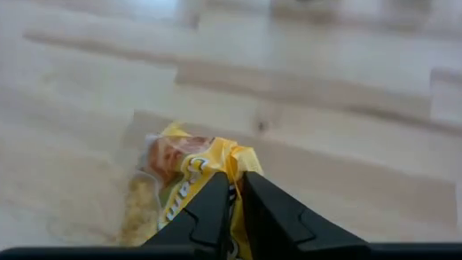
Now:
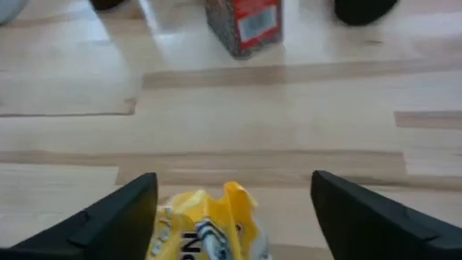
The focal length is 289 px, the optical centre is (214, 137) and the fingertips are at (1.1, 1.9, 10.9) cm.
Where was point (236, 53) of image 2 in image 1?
out of view
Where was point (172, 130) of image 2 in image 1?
[229, 47]
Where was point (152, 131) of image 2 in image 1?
[210, 45]
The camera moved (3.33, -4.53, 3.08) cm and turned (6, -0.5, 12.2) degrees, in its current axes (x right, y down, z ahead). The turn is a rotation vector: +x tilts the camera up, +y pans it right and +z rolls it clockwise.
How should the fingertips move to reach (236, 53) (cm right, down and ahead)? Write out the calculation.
Match in image 1: out of view, so can't triangulate
Depth ≈ 22.5 cm
Right of the camera = (x - centre x) · depth / focal length = (236 - 214) · 22.5 / 289 = 1.7 cm
Down from the camera = (y - centre y) · depth / focal length = (53 - 137) · 22.5 / 289 = -6.5 cm
From the fingertips = (right, down, depth) - fingertips = (1.7, -6.5, 22.5) - (1.1, 1.9, 10.9) = (0.6, -8.4, 11.6) cm
Is that point where the fingertips would close? no
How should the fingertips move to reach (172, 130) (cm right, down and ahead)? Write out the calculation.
Match in image 1: (229, 47)
Lens distortion: small
With the camera's turn undone = (229, 47) rotated by (-6, 0.5, -12.2) degrees = (215, 78)
Shift in y = 78 - 130 = -52 px
Pixels from centre = 78 - 137 = -59 px
Depth = (focal length · move down - pixels from centre · move ahead) / shift = (289 · (-4.53) - (-59) · 3.08) / (-52) = (-1309.17 - (-181.72)) / (-52) = -1127.45 / (-52) = 21.7 cm
Right of the camera = (x - centre x) · depth / focal length = (172 - 214) · 21.7 / 289 = -3.2 cm
Down from the camera = (y - centre y) · depth / focal length = (130 - 137) · 21.7 / 289 = -0.5 cm
From the fingertips = (right, down, depth) - fingertips = (-3.2, -0.5, 21.7) - (1.1, 1.9, 10.9) = (-4.3, -2.4, 10.8) cm
Is that point where the fingertips would close? no
